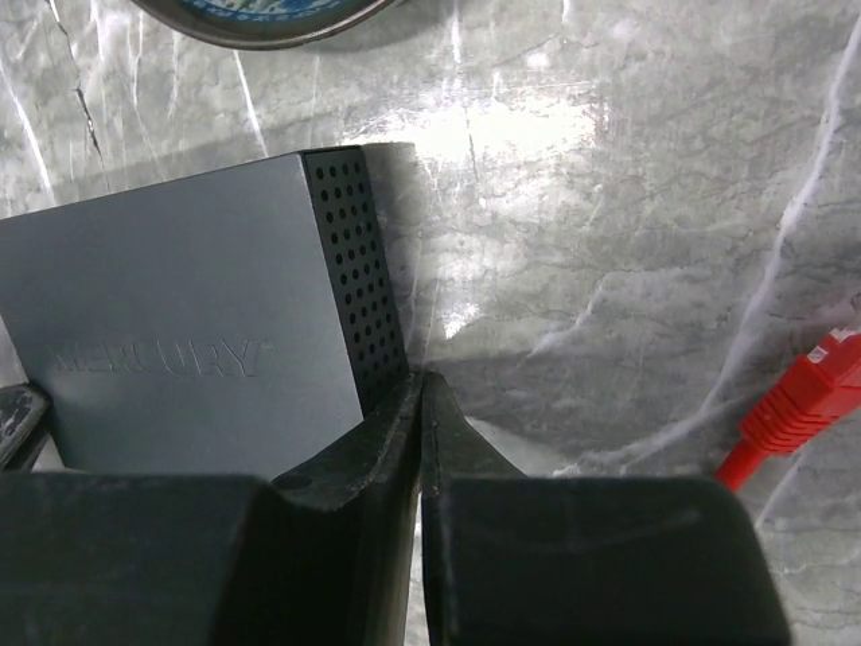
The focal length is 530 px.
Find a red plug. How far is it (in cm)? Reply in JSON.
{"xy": [817, 390], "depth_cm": 9.7}
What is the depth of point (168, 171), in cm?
16.9
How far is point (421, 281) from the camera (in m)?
0.142
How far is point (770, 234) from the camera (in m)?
0.103
